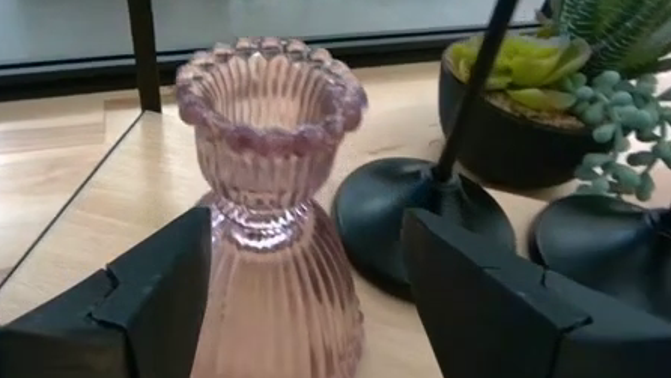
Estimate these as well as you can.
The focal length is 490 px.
How far does the arm still need to advance before the fingertips are even with the black candle holder at (626, 249)? A rough figure will do.
5 cm.

How far does the arm still need to advance before the fingertips are even with the plant at (626, 5)? A rough figure will do.
15 cm.

Is the gripper currently to the right of the plant at (626, 5), so that it must move left? (Y/N)
N.

Quick one: lateral offset from the jaws to the black candle holder at (626, 249)? A rough figure will do.
Right: 11 cm.

